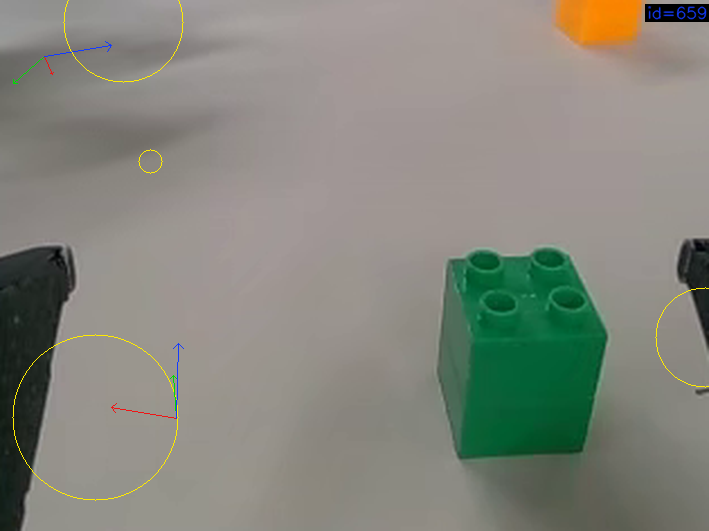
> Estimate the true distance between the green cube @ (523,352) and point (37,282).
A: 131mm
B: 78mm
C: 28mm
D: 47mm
A: 131mm
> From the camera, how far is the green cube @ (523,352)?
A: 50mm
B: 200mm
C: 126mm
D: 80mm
B: 200mm
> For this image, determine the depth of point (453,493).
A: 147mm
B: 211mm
B: 211mm
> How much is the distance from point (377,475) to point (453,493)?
18mm
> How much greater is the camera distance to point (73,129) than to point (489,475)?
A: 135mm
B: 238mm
A: 135mm
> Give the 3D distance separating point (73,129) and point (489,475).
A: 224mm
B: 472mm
A: 224mm
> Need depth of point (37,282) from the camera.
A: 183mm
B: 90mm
B: 90mm
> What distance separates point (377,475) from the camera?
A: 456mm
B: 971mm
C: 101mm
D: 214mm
D: 214mm
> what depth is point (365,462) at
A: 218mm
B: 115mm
A: 218mm
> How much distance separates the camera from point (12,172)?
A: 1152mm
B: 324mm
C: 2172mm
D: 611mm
B: 324mm
